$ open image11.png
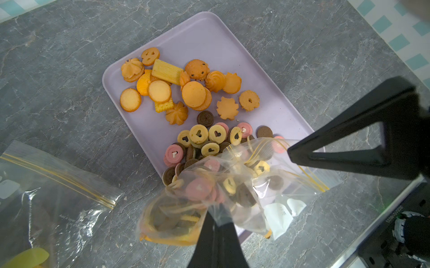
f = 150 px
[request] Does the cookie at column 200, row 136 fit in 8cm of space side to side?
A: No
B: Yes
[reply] B
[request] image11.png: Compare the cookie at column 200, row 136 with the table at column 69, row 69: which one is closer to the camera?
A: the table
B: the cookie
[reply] B
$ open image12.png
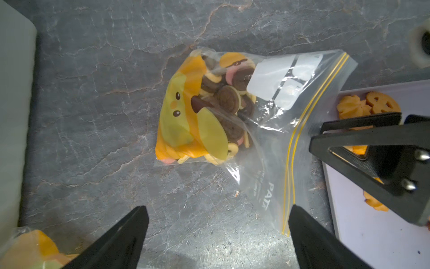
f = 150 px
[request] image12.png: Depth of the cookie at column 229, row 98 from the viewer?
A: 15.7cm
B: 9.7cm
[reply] A
